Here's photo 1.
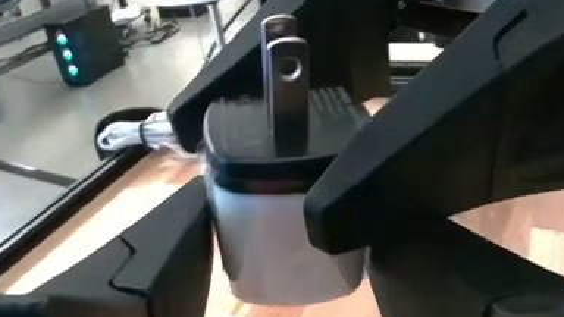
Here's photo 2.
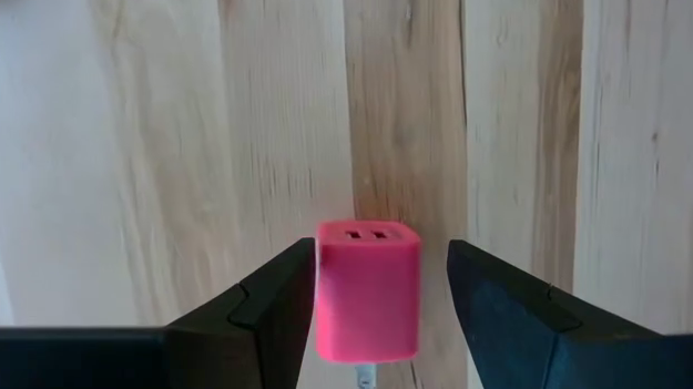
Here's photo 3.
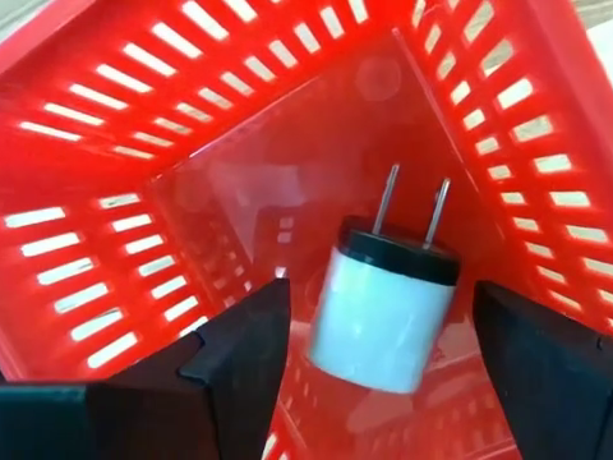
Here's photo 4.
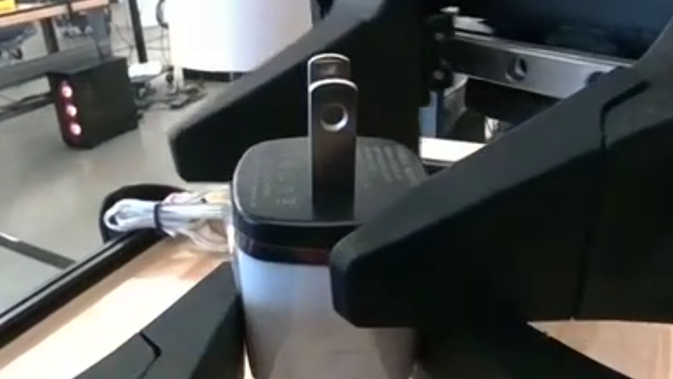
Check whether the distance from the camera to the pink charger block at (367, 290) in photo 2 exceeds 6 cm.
Yes
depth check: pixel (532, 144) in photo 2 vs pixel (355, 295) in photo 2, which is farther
Pixel (532, 144) in photo 2
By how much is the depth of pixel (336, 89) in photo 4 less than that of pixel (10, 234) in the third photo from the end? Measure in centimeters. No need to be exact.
5 cm
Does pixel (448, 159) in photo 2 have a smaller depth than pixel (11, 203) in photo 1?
Yes
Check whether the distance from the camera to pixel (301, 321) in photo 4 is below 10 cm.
Yes
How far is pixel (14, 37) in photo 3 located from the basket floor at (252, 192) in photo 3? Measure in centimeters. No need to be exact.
7 cm
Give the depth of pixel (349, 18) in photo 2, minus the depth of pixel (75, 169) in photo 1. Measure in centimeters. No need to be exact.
-233 cm
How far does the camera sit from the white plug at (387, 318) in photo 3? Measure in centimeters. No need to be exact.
10 cm
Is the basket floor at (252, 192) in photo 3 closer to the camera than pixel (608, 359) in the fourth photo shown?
Yes
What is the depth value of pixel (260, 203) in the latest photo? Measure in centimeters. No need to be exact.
8 cm
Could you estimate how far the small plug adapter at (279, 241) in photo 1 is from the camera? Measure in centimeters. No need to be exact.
8 cm
